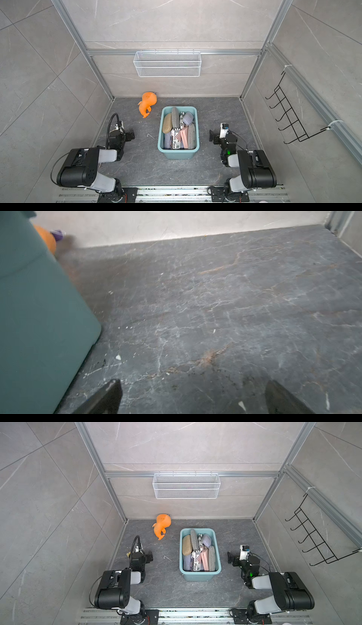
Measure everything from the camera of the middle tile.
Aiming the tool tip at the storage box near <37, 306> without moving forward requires 16 cm left and 2 cm up.
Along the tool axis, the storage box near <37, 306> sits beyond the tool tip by 6 cm.
